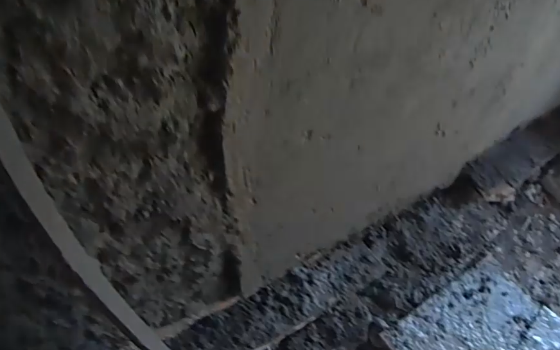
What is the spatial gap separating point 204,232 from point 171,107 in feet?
1.156

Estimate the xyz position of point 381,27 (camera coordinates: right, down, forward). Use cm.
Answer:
(16.5, -25.3, 63.1)

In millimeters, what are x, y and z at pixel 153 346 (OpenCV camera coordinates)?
(-281, 337, 726)

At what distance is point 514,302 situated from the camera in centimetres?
134.5

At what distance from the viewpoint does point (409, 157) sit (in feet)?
3.714

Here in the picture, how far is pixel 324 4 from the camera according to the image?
539 millimetres

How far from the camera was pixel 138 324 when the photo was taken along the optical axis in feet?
2.295

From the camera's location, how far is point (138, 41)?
17.47 inches

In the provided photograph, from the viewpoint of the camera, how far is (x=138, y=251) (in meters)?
0.766

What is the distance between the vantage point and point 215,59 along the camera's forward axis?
0.526 meters

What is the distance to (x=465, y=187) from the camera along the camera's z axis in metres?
1.634

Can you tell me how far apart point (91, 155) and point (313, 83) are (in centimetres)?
38.3

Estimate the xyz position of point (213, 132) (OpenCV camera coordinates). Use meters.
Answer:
(-0.109, -0.065, 0.629)

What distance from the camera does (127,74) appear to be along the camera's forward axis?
473 millimetres
